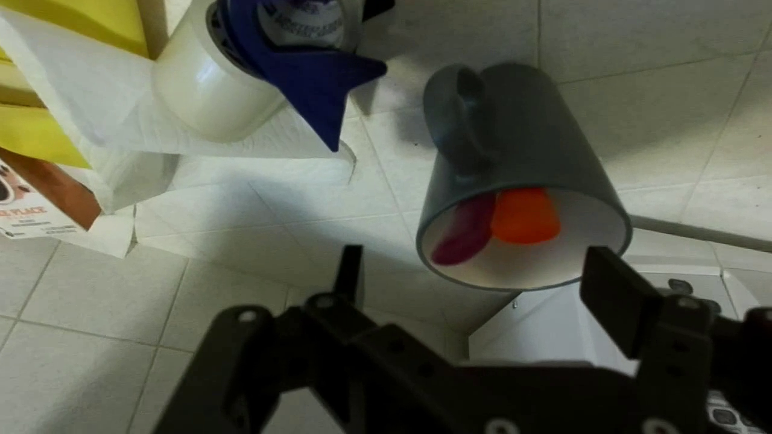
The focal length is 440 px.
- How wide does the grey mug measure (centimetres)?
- About 7.6cm.
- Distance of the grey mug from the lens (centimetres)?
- The grey mug sits about 18.9cm away.
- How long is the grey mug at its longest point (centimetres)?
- I make the grey mug about 11.9cm.
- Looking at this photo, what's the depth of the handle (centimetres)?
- 16.9cm from the camera.
